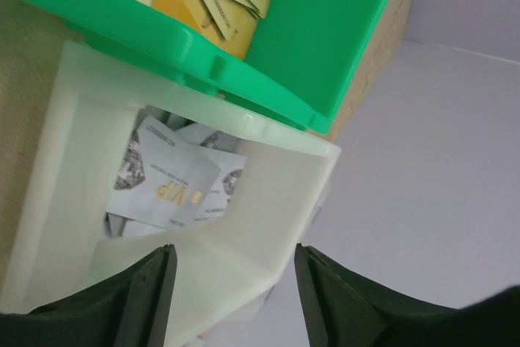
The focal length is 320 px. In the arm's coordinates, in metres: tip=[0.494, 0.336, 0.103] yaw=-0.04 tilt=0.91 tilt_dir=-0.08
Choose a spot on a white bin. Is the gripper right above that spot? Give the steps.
White bin: pixel (235, 252)
Where the gripper would land: (144, 175)
Offset right in the picture: about 0.037 m
Offset up in the picture: about -0.100 m
Picture right, in the arm's axes = (cos(yaw), sin(yaw)) = (cos(-0.04), sin(-0.04)) = (0.999, -0.040)
Picture up, in the arm's axes = (-sin(yaw), cos(yaw)) = (0.040, 0.999)
Move = offset right * picture right + offset up * picture up = 0.037 * (0.999, -0.040) + (-0.100) * (0.040, 0.999) = (0.033, -0.101) m
Goal = tip + move = (0.494, 0.336) + (0.033, -0.101) = (0.527, 0.235) m
Length of the move = sqrt(0.033^2 + (-0.101)^2) = 0.106 m
Lined up (within 0.02 m)? 0.106 >= 0.02, so no
